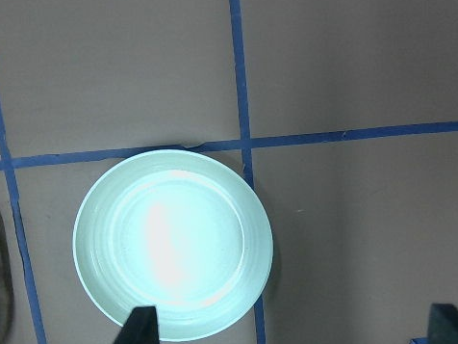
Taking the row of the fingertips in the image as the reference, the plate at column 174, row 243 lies above it.
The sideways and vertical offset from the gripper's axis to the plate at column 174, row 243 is 11 centimeters to the left and 6 centimeters down.
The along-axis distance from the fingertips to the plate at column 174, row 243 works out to 30 centimeters.
